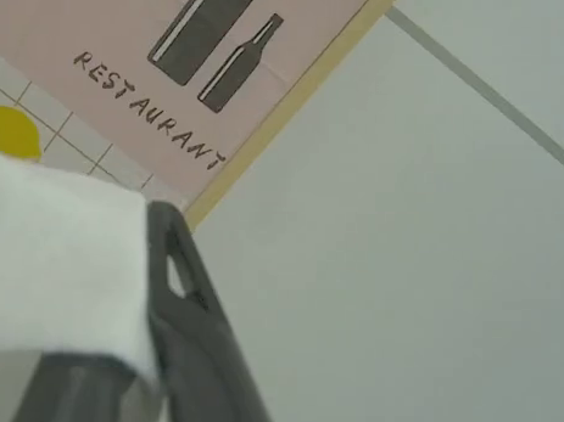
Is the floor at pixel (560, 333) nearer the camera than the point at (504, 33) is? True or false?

false

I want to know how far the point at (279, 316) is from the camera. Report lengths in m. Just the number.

0.845

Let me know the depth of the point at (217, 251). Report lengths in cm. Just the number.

79.6

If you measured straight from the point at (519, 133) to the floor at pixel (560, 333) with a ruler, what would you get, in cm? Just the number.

28.7

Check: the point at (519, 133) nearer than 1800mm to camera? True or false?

true

